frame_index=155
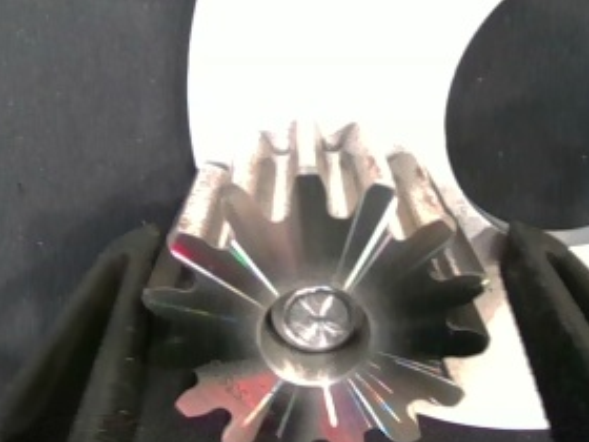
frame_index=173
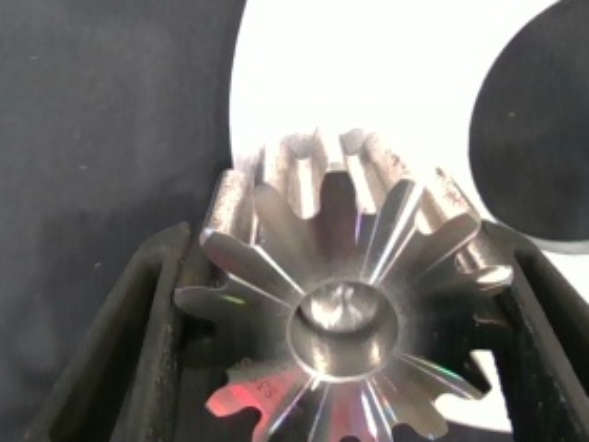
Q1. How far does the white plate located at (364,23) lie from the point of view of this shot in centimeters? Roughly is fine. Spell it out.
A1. twelve centimetres

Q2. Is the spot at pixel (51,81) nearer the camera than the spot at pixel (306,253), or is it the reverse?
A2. the spot at pixel (306,253)

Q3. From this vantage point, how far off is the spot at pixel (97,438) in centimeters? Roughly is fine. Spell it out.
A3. eight centimetres

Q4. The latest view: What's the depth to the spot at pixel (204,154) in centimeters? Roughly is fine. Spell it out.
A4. fourteen centimetres

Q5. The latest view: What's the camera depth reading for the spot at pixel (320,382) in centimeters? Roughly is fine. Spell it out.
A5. ten centimetres

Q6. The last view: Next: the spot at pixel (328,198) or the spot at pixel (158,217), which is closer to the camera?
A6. the spot at pixel (328,198)

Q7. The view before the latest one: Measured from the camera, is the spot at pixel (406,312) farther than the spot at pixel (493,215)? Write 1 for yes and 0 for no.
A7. 0

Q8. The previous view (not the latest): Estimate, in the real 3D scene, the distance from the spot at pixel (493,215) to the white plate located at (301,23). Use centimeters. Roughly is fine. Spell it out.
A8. five centimetres

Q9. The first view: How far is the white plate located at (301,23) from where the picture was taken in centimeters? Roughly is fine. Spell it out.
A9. eleven centimetres

